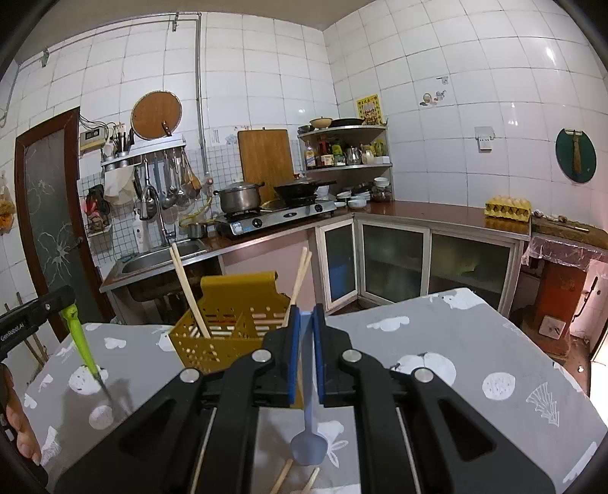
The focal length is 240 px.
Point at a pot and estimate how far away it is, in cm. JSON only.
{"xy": [241, 196], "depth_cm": 126.9}
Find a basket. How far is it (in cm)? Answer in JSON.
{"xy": [239, 307], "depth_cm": 30.0}
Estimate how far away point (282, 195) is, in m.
1.536
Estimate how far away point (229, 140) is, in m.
1.514
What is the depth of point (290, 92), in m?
1.712
